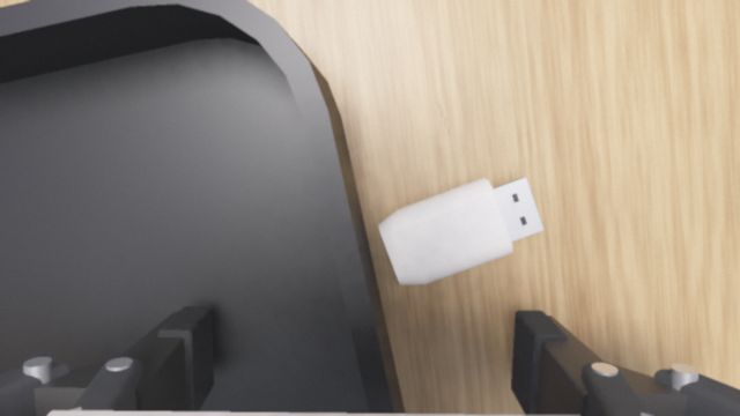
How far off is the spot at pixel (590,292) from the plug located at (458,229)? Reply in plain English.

~1.7 in

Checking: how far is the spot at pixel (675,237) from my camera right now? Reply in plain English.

The depth is 5.7 in.

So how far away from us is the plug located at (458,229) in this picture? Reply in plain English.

5.3 in.

